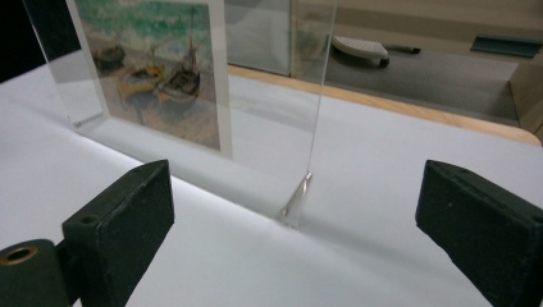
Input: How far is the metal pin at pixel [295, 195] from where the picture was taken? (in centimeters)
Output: approx. 25.2 cm
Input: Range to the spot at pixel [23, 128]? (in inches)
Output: approx. 15.1 in
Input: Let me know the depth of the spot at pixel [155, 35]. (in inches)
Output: approx. 8.9 in
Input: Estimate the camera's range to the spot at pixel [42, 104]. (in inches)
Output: approx. 16.8 in
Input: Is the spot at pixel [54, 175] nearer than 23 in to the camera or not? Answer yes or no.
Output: yes
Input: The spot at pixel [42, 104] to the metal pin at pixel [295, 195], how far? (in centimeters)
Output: approx. 42.9 cm
